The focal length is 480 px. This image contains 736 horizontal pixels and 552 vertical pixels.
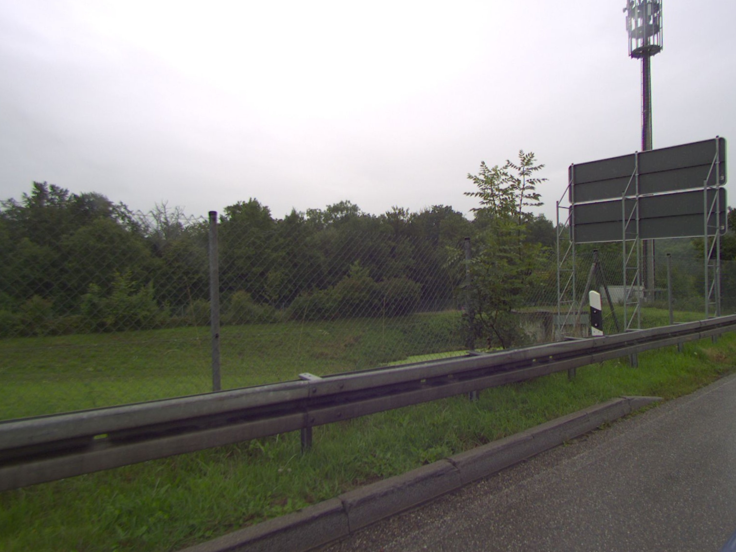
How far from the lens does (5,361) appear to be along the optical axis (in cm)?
3150

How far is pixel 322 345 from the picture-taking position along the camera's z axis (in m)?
44.1

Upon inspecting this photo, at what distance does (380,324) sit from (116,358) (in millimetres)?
24573

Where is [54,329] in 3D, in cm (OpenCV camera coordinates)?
(-2257, 373, 3553)

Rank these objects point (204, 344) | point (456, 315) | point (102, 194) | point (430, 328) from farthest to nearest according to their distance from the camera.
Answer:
point (102, 194)
point (430, 328)
point (204, 344)
point (456, 315)

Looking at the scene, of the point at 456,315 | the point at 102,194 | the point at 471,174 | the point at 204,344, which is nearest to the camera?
the point at 456,315

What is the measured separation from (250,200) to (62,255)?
21964 mm

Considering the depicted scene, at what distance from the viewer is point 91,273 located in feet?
175

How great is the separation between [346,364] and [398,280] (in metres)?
14.2

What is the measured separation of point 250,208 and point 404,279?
75.8ft

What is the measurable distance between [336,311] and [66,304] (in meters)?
28.0

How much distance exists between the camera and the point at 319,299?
48.6 metres

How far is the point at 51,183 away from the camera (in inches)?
3031

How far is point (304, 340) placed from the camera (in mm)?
43870

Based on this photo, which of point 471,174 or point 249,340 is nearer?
point 471,174

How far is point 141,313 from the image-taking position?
38.1m

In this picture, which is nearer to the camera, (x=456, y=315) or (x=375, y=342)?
(x=456, y=315)

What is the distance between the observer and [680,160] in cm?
1360

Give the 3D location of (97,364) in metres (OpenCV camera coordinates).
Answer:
(-18.41, 5.79, 33.46)

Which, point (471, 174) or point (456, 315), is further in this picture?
point (471, 174)

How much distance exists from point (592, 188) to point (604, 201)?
606 millimetres

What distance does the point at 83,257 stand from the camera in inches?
2054

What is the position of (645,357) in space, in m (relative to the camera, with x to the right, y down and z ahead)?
(4.63, 1.30, 7.95)
